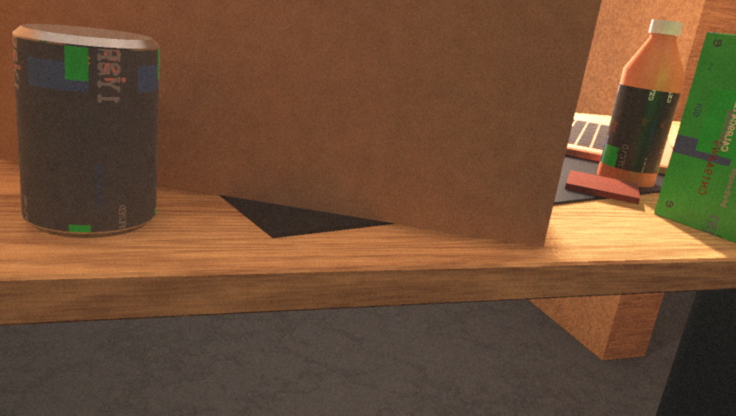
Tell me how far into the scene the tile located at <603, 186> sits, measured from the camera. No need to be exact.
0.58 meters

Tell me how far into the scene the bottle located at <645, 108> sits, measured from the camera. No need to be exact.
0.61 meters

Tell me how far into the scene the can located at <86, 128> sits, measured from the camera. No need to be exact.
0.31 meters

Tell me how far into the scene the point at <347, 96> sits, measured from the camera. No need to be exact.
0.40 meters

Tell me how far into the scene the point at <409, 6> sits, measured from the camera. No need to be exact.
0.38 meters

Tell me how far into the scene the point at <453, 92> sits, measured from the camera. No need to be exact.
0.39 meters

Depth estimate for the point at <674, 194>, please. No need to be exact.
0.53 meters

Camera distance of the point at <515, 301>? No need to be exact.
2.53 meters

